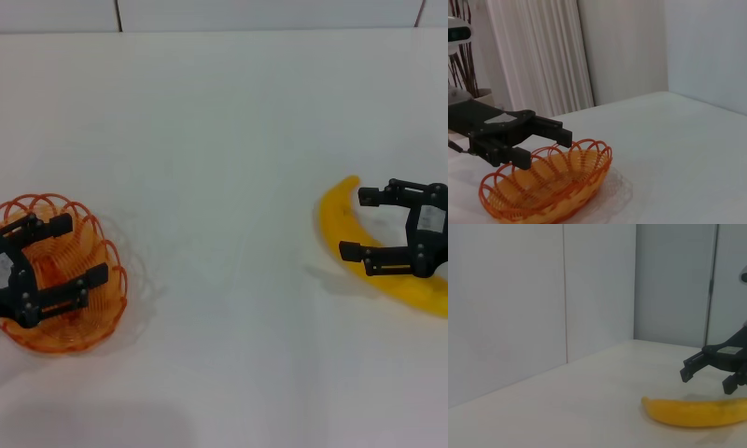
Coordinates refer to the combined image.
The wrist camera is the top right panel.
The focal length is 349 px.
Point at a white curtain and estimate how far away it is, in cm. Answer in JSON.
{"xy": [540, 52], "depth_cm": 184.0}
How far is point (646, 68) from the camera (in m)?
1.410
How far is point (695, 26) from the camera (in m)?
0.732
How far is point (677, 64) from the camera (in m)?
0.828
